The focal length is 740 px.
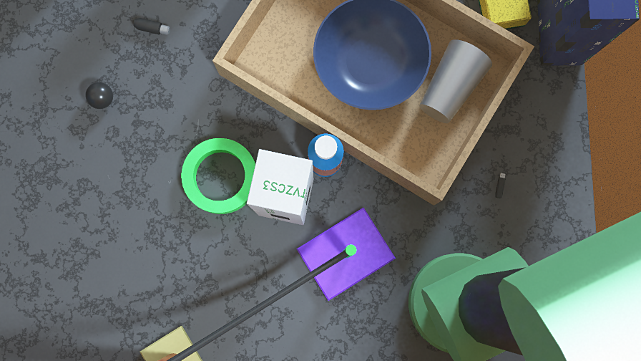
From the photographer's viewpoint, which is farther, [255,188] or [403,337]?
[403,337]

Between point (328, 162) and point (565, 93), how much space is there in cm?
39.5

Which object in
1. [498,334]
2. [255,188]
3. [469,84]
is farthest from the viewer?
[469,84]

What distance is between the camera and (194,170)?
1.09 meters

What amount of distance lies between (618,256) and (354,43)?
742 mm

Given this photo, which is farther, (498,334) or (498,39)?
(498,39)

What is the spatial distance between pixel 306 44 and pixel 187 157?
0.823 feet

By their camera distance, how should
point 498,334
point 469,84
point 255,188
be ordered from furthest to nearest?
point 469,84 > point 255,188 > point 498,334

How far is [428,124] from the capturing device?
111.5 centimetres

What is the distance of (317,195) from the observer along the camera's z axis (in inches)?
43.47

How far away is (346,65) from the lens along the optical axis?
112.2cm

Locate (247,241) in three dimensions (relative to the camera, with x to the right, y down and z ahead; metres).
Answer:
(-0.109, 0.090, 1.096)

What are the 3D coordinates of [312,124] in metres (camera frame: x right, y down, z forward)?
(-0.012, -0.081, 1.062)

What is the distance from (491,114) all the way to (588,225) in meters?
0.23

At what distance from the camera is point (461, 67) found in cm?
105.6

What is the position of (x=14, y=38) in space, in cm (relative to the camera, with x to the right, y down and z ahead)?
(-46.9, -21.8, 113.4)

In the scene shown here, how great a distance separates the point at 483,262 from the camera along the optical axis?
890 millimetres

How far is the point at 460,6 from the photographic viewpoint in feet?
3.49

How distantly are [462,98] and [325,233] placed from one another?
0.28 meters

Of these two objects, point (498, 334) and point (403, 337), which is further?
point (403, 337)

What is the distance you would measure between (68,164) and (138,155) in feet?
0.35

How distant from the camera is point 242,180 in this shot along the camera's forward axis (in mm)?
1107

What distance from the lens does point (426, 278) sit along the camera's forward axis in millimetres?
1055
